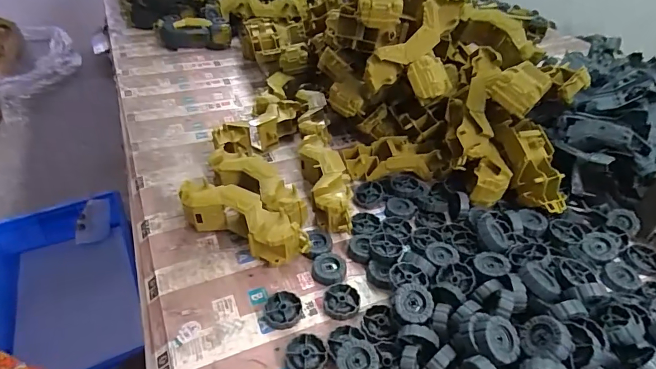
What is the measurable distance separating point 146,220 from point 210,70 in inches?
18.97

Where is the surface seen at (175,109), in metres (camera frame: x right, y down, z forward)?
(-0.288, -0.142, 0.760)

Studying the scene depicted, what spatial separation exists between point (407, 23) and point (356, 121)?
0.156 meters

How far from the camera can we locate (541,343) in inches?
13.51

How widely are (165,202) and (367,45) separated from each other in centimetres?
36.7

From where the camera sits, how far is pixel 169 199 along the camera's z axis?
0.557 metres

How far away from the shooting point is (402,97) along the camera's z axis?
0.623m

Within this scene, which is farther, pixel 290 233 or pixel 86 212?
pixel 86 212

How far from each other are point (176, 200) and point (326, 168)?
0.213 meters

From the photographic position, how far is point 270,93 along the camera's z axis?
0.716 metres

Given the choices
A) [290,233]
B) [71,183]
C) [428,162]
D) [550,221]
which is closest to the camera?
[290,233]

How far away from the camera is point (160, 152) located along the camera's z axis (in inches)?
25.35

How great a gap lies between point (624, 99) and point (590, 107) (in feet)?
0.237

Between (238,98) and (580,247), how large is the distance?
639 millimetres

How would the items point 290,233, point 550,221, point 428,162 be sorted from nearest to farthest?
point 290,233
point 550,221
point 428,162

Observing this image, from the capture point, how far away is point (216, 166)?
54.7 cm

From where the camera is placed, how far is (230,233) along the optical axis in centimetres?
51.4

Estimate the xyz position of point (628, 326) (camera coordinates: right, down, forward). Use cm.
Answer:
(26.4, 12.4, 35.3)

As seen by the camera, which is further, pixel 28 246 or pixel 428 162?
pixel 28 246

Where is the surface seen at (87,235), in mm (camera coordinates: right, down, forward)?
(-843, 179, 1408)

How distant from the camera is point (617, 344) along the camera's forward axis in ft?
1.187

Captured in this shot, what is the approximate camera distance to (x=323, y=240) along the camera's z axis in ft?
1.610

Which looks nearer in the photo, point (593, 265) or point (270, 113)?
point (593, 265)
